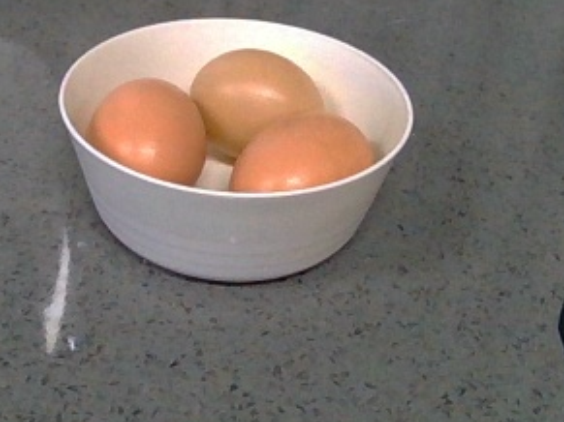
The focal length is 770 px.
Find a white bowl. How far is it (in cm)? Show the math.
Pixel: (202, 231)
Edge pixels: (76, 150), (398, 150)
Span in pixels = 398 − 76 = 322 px
Real span ≈ 10.4 cm
Depth = focal length × real span ÷ span in pixels = 770 × 10.4 ÷ 322 = 24.9 cm
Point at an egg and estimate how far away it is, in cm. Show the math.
Pixel: (146, 124)
Edge pixels: (102, 101), (206, 153)
Span in pixels = √((206 − 102)² + (153 − 101)²) = 116 px
Real span ≈ 4.1 cm
Depth = focal length × real span ÷ span in pixels = 770 × 4.1 ÷ 116 = 27.2 cm
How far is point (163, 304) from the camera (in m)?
0.24
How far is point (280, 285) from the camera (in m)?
0.25
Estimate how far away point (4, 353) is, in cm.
22.4
